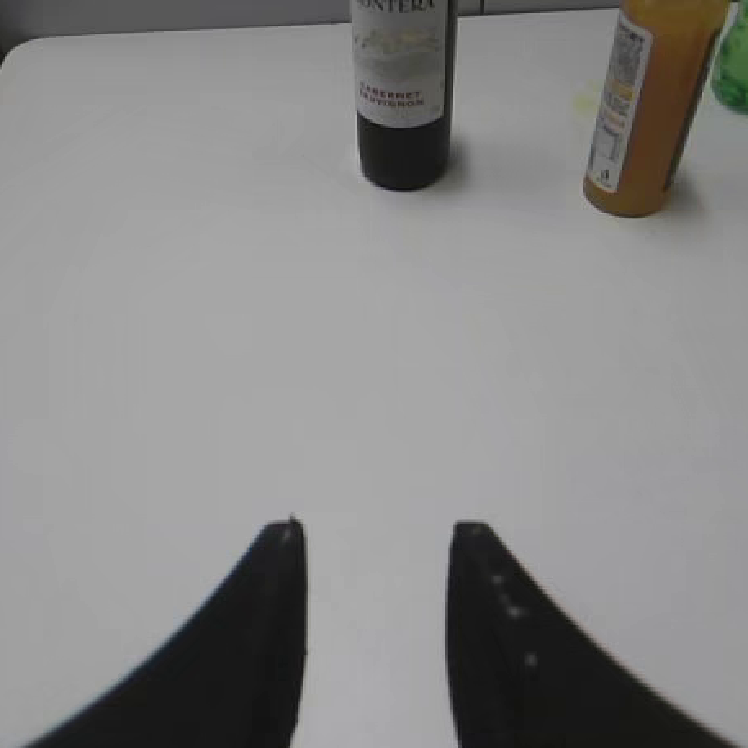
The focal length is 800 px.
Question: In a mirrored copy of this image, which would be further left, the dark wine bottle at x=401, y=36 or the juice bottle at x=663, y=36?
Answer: the juice bottle

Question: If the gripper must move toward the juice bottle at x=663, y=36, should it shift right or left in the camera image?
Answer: right

